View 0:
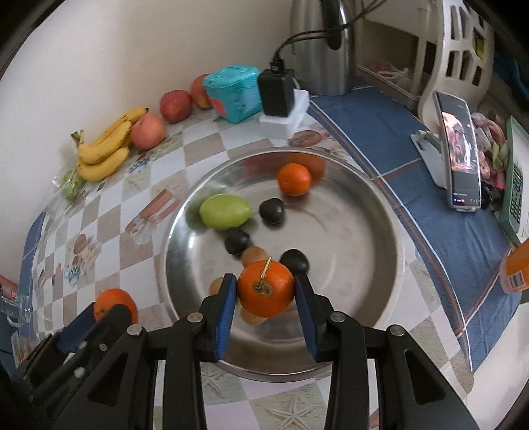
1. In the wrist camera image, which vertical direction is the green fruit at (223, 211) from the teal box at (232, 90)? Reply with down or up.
down
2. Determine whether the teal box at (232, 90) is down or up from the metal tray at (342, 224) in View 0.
up
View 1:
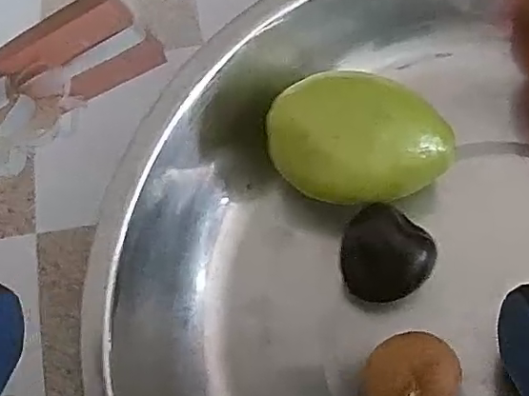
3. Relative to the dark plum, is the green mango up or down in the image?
up
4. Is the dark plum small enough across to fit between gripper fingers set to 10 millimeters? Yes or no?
no
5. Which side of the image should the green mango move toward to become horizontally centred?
left
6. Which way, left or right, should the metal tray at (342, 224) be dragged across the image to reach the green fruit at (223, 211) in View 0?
left
